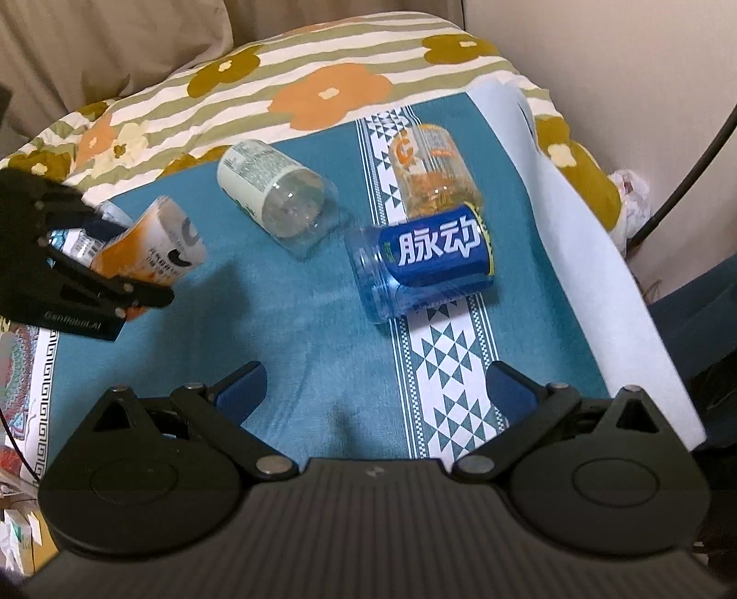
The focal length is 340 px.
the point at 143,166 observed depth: 28.5 inches.
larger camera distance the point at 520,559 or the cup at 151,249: The cup at 151,249.
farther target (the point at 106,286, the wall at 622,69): The wall at 622,69.
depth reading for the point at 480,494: 1.9 inches.
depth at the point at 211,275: 11.3 inches.
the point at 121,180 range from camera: 28.2 inches.
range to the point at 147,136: 31.4 inches.
